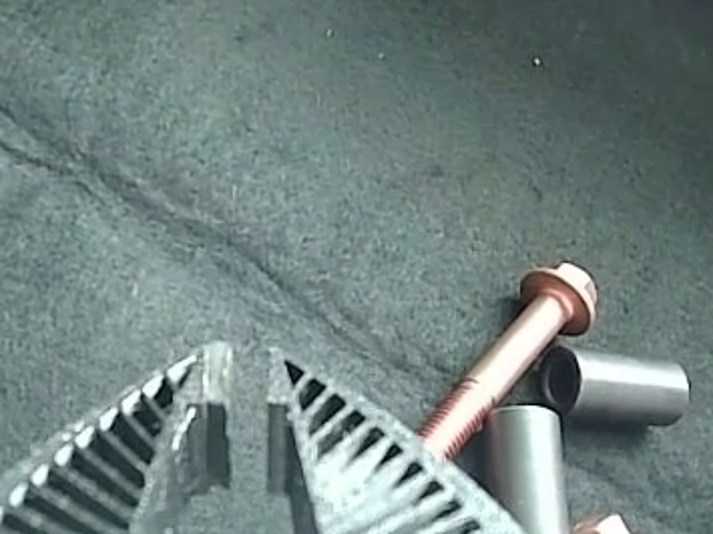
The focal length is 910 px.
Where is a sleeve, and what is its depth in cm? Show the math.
Pixel: (621, 386)
Edge pixels: (530, 378), (688, 406)
Size in pixels = sqrt((688 - 530)**2 + (406 - 378)**2) = 160 px
True size ~ 3.7 cm
Depth = focal length * true size / size in pixels = 910 * 3.7 / 160 = 21.0 cm
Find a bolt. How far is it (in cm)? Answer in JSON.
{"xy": [507, 360], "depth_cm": 20.5}
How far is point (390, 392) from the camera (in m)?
0.200
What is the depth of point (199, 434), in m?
0.116
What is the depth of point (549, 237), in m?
0.240
